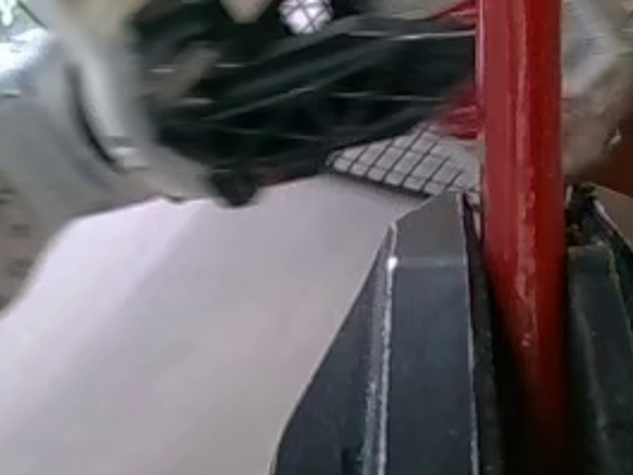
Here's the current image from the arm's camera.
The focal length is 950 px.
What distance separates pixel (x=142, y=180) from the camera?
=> approximately 27.6 cm
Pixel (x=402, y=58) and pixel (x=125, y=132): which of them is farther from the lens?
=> pixel (x=125, y=132)
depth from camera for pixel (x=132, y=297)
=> approximately 44.9 cm
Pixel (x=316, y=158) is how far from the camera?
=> approximately 24.3 cm
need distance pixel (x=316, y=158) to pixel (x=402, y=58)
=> approximately 4.2 cm
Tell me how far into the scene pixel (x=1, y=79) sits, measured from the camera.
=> approximately 28.2 cm
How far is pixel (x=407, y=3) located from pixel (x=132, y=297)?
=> approximately 26.2 cm
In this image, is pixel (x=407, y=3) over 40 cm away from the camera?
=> no
